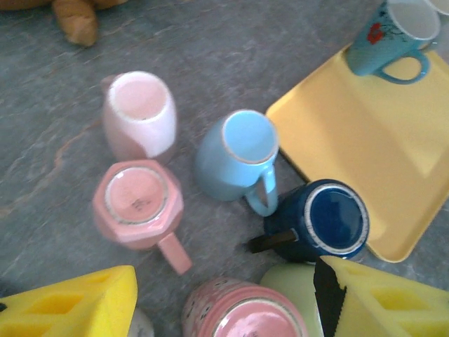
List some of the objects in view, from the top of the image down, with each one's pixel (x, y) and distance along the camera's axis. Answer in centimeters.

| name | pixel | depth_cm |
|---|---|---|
| light blue mug | [398, 29] | 35.1 |
| pink mug | [139, 116] | 24.1 |
| yellow tray | [387, 141] | 42.5 |
| light blue mug | [241, 149] | 25.3 |
| pink mug | [137, 204] | 21.2 |
| dark blue mug | [313, 220] | 26.9 |
| green mug | [295, 281] | 26.4 |
| pink mug | [221, 307] | 19.8 |

